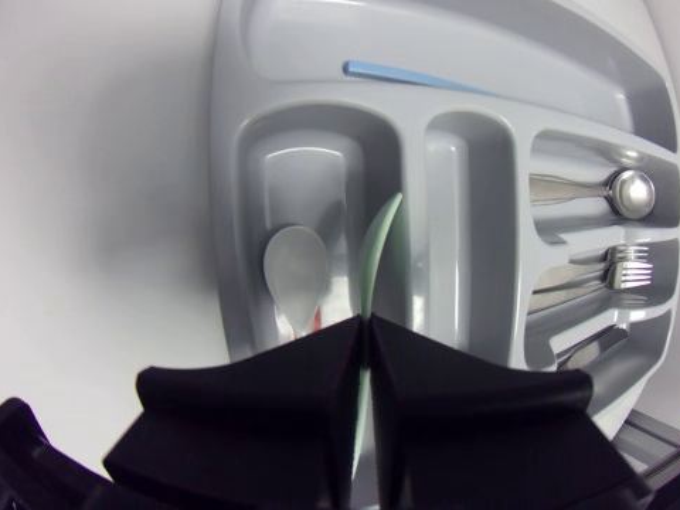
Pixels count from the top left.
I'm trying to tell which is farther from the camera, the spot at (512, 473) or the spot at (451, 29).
the spot at (451, 29)
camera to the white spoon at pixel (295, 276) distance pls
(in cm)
13.9 centimeters
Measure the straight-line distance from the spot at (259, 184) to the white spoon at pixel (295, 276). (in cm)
4.2 centimeters
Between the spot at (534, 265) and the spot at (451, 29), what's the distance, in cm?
13.9 centimeters
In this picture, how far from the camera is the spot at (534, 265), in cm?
12.3 centimeters
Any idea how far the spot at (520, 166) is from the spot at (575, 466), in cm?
11.8 centimeters
